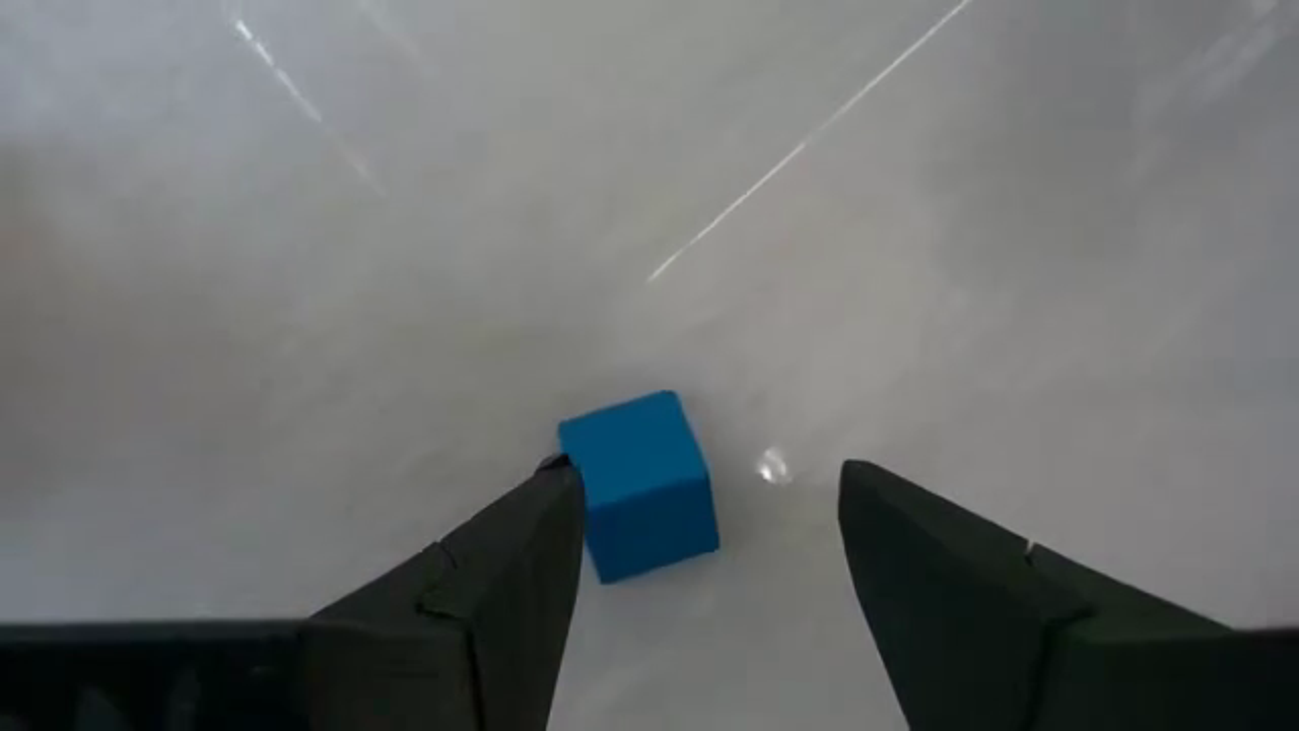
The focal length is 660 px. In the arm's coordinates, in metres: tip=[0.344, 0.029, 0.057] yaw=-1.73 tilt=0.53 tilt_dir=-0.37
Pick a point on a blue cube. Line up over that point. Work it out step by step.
Blue cube: pixel (640, 484)
Going straight down, the gripper lands at: (683, 485)
Error right in the image ~ -0.009 m
Error up in the image ~ 0.001 m
Image right, in the arm's axes = (cos(yaw), sin(yaw)) = (cos(-1.73), sin(-1.73)) = (-0.159, -0.987)
Image up, in the arm's axes = (-sin(yaw), cos(yaw)) = (0.987, -0.159)
Move = error right * image right + error up * image up = -0.009 * (-0.159, -0.987) + 0.001 * (0.987, -0.159) = (0.002, 0.009) m
New position = tip + move = (0.344, 0.029) + (0.002, 0.009) = (0.346, 0.038) m
Length of the move = sqrt(0.002**2 + 0.009**2) = 0.009 m
Lined up before moving (within 0.02 m)? 0.009 < 0.02, so yes
